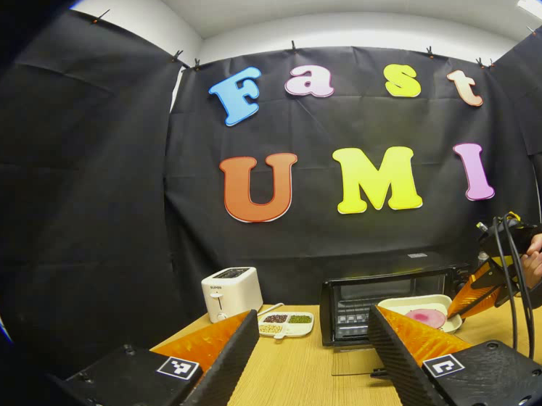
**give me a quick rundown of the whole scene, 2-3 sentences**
A wood-toned table stands in front of a black cloth backdrop with colorful letters spelling "Fast UMI". On the table are a white toaster, a divided dish with small bits of food or similar in its sections, and a black toaster oven with a light-colored tray holding something pink in front of it. Two orange-and-black gripper jaws with square markers reach in from the bottom, and a hand with another orange-and-black device is at the right edge.

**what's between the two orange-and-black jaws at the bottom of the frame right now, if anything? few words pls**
Nothing, the jaws are open and empty

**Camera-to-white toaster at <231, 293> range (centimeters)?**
54cm.

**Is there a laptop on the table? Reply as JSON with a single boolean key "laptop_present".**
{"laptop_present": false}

